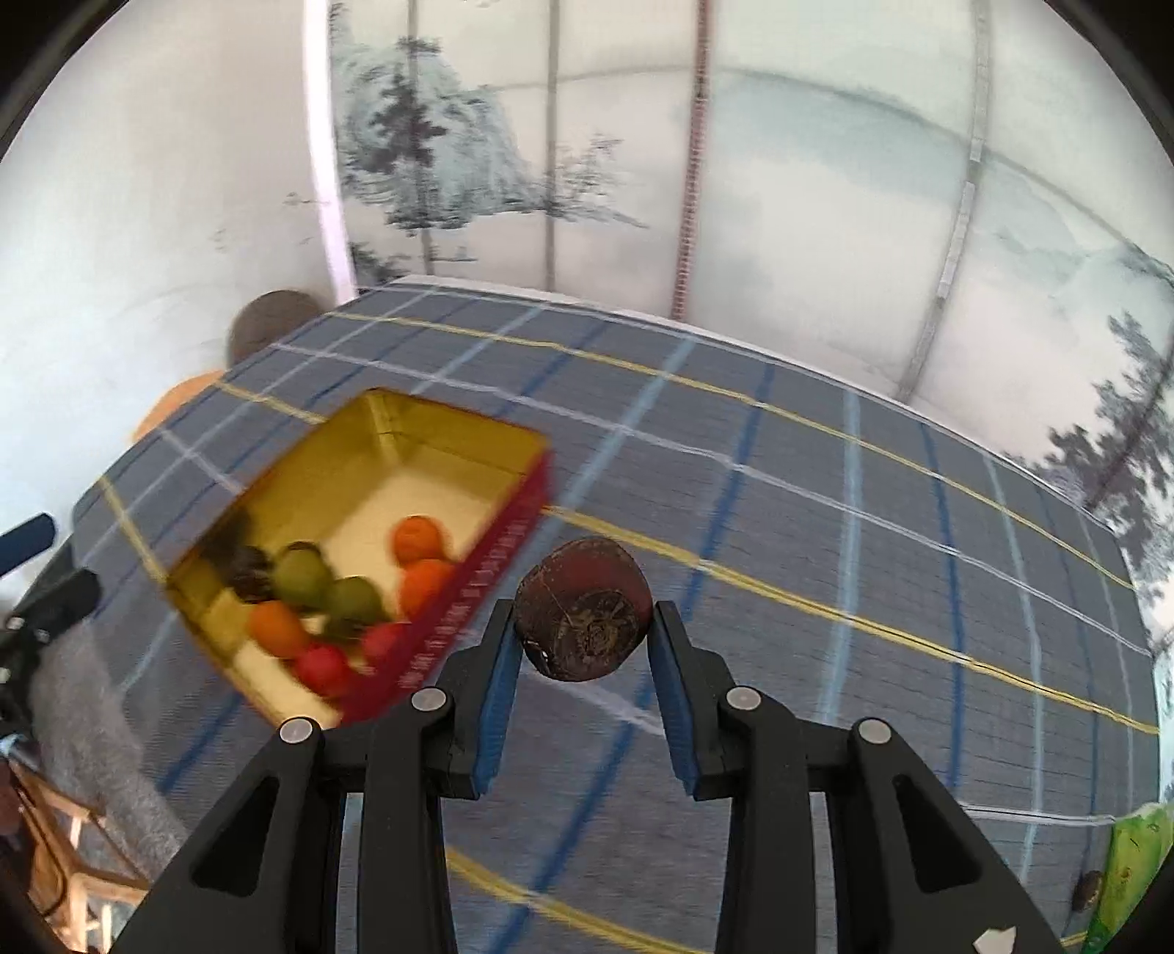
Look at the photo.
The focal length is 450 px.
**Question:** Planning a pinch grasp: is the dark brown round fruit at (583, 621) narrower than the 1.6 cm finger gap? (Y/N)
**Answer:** N

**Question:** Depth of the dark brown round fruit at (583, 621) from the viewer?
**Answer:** 0.102 m

